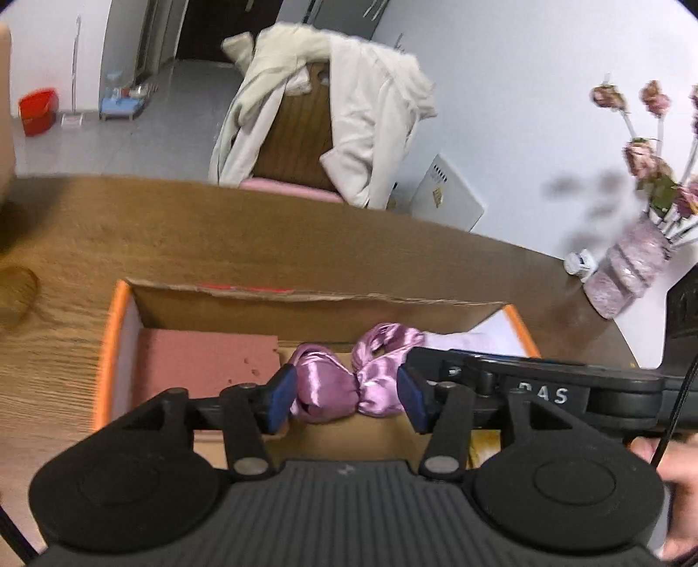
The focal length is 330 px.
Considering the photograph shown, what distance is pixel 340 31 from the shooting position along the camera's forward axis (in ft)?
6.579

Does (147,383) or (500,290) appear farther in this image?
(500,290)

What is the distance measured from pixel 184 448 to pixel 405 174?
1674mm

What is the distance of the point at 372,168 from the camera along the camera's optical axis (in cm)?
87.3

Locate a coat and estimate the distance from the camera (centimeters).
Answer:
[371,114], 79.1 centimeters

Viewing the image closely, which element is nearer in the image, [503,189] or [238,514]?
[238,514]

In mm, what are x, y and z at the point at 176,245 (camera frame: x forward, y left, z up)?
(287, 168, 45)

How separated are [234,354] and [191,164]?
1831 millimetres

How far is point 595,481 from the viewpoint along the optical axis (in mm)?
42

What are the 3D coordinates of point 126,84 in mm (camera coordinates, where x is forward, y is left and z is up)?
(1934, 1957, 1834)

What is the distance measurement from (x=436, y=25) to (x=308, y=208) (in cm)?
173.7

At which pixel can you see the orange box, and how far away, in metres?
(114, 332), 0.143 metres

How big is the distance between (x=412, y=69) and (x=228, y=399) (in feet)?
3.042

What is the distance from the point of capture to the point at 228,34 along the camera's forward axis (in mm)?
2890

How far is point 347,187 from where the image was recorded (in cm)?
89.2

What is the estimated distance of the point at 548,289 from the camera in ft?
1.724

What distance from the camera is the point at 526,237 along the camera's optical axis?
89.7 centimetres

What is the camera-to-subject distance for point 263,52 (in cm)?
64.5
